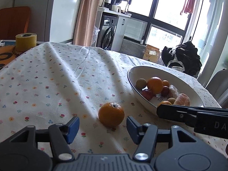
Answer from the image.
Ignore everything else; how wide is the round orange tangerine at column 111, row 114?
About 38 millimetres, judging by the image.
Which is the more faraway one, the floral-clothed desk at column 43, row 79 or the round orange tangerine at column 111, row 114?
The floral-clothed desk is further away.
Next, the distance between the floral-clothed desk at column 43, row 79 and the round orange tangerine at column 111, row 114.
About 167 millimetres.
